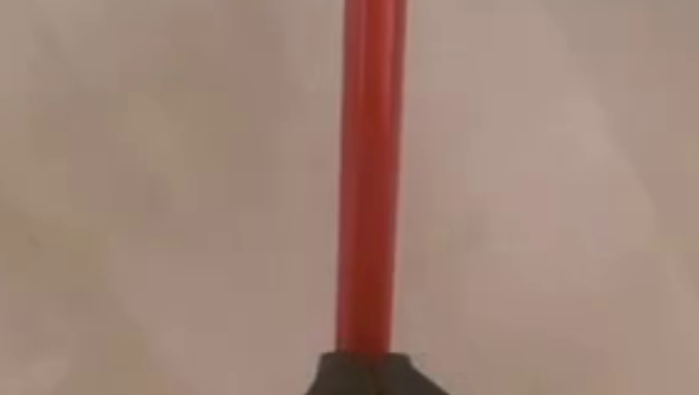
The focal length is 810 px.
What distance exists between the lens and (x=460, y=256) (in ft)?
0.509

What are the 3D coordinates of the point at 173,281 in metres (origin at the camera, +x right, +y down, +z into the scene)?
(-0.032, 0.015, 0.143)

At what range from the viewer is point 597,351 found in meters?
0.166

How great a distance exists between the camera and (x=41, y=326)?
13.9 centimetres

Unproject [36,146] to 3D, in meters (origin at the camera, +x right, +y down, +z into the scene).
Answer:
(-0.052, -0.008, 0.134)

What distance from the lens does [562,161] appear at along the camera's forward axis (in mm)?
157

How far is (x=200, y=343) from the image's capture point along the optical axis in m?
0.146

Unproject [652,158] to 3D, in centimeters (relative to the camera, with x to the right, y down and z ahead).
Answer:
(5.9, -0.7, 16.1)

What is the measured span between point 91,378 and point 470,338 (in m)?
0.073

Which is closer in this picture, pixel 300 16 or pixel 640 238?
pixel 300 16

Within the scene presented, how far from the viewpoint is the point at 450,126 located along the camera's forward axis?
0.492ft

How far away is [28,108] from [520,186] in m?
0.089

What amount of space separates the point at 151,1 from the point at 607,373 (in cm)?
11.5

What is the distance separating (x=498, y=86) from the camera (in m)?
0.151

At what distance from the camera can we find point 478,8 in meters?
0.147

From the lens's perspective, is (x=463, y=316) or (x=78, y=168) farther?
(x=463, y=316)

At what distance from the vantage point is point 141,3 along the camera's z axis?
134 millimetres

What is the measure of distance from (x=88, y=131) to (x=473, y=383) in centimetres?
8.8

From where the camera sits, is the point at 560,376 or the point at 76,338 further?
the point at 560,376

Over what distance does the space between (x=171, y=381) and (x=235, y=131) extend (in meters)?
0.047
